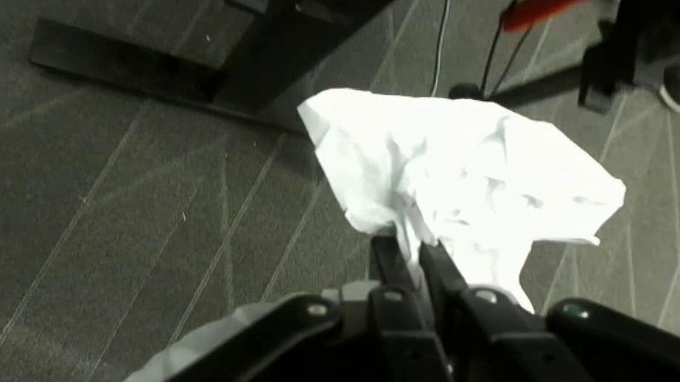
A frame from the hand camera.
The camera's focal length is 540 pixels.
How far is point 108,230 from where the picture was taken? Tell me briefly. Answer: The distance between the lens and point 108,230 is 84.6 centimetres.
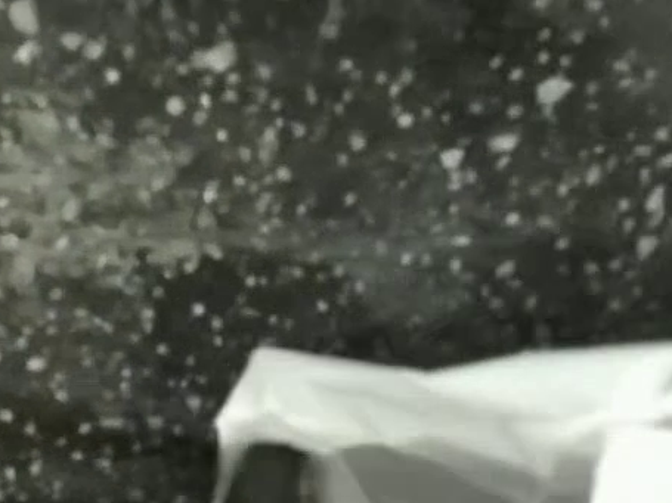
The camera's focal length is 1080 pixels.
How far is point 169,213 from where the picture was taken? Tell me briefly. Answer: The distance between the lens and point 169,213 is 14.1 centimetres.
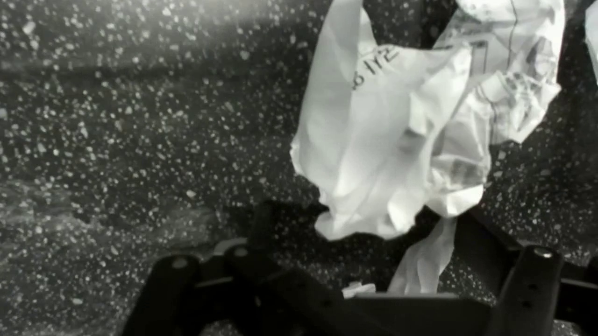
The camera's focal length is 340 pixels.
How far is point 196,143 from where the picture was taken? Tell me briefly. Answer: The distance between the lens and point 196,143 is 15.0 centimetres.
